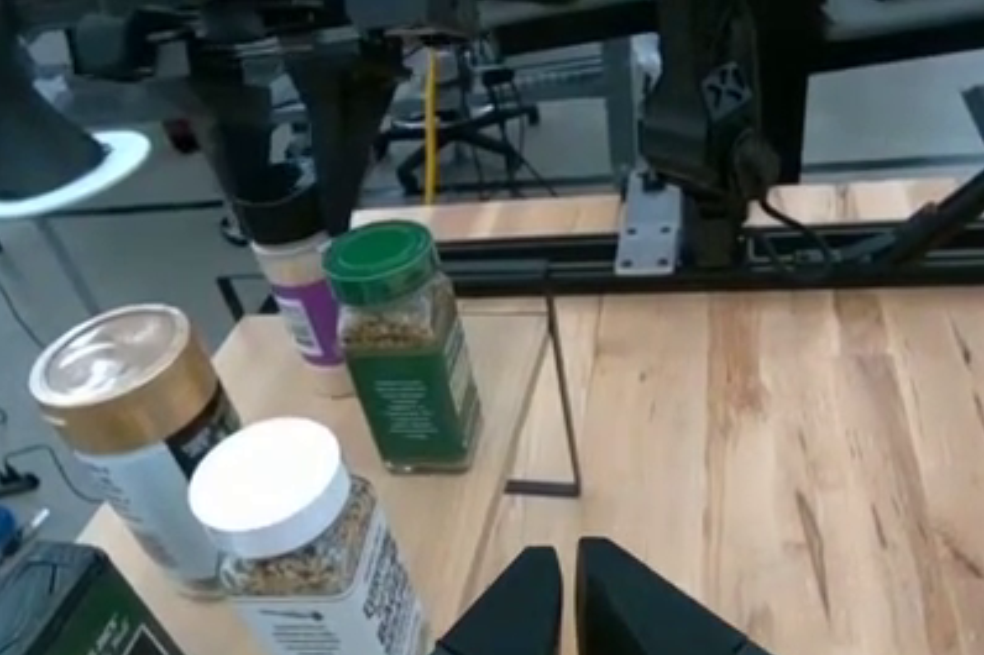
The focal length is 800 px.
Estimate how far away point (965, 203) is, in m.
0.634
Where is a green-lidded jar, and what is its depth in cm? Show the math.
Pixel: (404, 342)
Endpoints: (376, 226), (434, 471)
Apparent size = √((434 - 376)² + (471 - 226)²) = 252 px
Real size ≈ 11.0 cm
Distance = focal length × real size / apparent size = 800 × 11.0 / 252 = 34.9 cm
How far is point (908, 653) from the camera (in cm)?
42.3
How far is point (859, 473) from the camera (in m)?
0.519
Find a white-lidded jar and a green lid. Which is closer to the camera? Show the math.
White-lidded jar: pixel (288, 512), depth ≈ 21.6 cm
Green lid: pixel (381, 263), depth ≈ 30.6 cm
Compare the depths: 21.6 < 30.6
Closer to the camera: white-lidded jar
